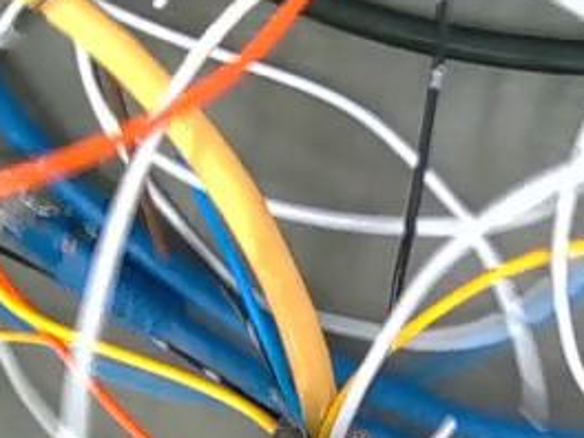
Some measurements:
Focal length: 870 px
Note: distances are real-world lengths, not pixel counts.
Euclidean distance pixel (x=74, y=65) to pixel (x=21, y=167) = 22 mm
Euclidean distance pixel (x=556, y=197) to pixel (x=313, y=288) = 49 mm
Euclidean distance pixel (x=3, y=89) to pixel (x=301, y=65) = 55 mm
pixel (x=74, y=65) camera range = 161 mm
pixel (x=21, y=167) z-depth = 167 mm
pixel (x=3, y=89) camera distance = 165 mm
